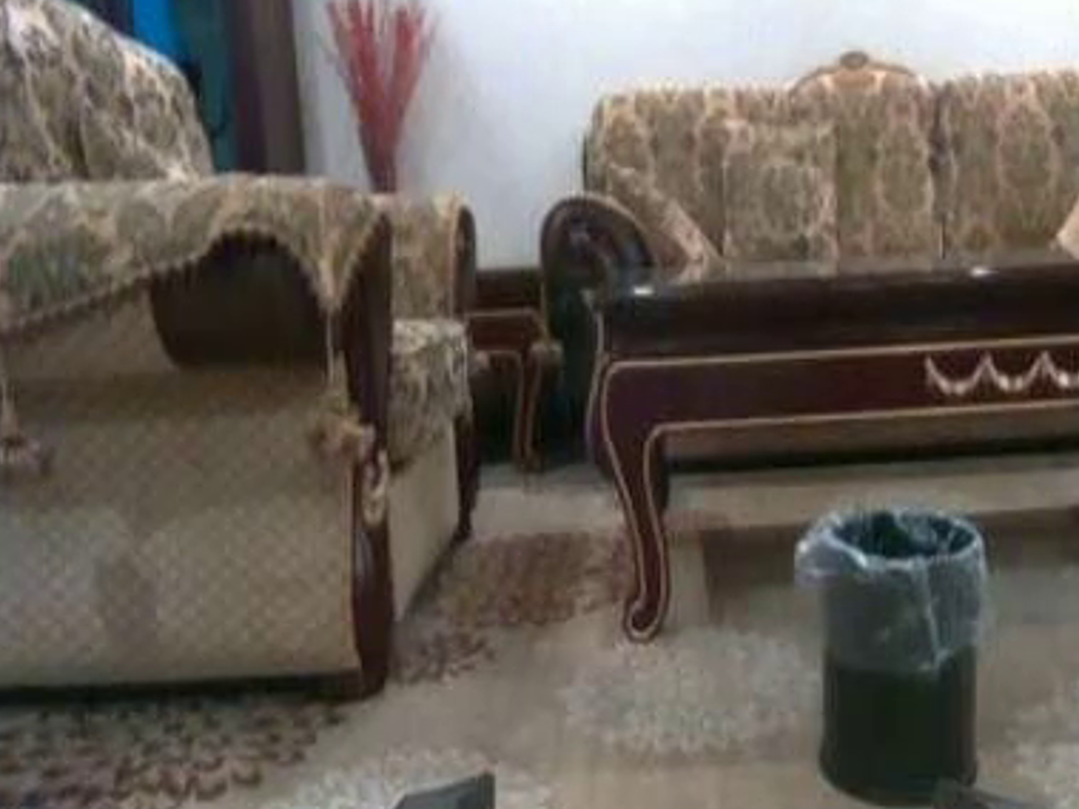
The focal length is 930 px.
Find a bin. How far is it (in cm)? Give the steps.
Position in the image: (898, 650)
Opposite edges: (821, 658), (977, 658)
Apparent span = 977 − 821 = 156 px
Actual span ≈ 20.5 cm
Depth = focal length × actual span ÷ apparent span = 930 × 20.5 ÷ 156 = 122.2 cm
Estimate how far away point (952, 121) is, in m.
3.306
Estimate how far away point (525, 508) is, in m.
2.588
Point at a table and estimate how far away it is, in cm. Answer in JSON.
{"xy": [1029, 346], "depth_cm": 169.3}
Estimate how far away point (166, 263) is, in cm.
133.1
